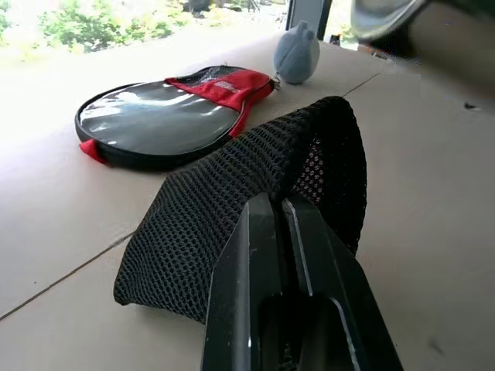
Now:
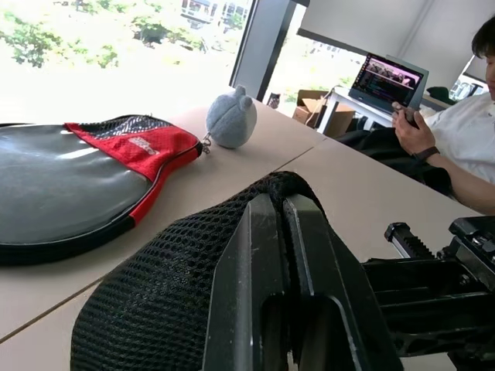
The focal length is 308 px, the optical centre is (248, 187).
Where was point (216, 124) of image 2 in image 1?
[283, 62]
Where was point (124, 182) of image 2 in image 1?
[218, 114]
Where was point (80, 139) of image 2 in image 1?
[179, 89]
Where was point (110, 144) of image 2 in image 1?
[202, 89]
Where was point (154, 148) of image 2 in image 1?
[235, 88]
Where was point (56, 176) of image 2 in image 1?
[171, 115]
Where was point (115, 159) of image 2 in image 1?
[208, 99]
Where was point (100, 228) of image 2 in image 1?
[210, 144]
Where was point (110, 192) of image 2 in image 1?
[211, 121]
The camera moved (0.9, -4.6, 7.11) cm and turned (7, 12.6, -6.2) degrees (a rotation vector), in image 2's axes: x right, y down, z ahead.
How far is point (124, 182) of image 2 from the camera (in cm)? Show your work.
Match in image 1: (218, 114)
Lens distortion: small
Without the rotation = (218, 114) rotated by (-7, -12.6, 6.2) degrees = (155, 144)
Parallax in y = 144 - 182 = -38 px
Pixels from centre = 144 - 187 = -43 px
Depth = (focal length * move down - pixels from centre * move ahead) / parallax = (308 * (-4.6) - (-43) * 7.11) / (-38) = (-1416.8 - (-305.73)) / (-38) = -1111.07 / (-38) = 29.2 cm
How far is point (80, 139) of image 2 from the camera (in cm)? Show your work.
Match in image 1: (179, 89)
Lens distortion: small
Without the rotation = (179, 89) rotated by (-7, -12.6, 6.2) degrees = (117, 113)
Parallax in x = 117 - 80 = 37 px
Pixels from centre = 117 - 248 = -131 px
Depth = (focal length * move right - pixels from centre * move ahead) / parallax = (308 * 0.9 - (-131) * 7.11) / 37 = (277.2 - (-931.41)) / 37 = 1208.61 / 37 = 32.7 cm
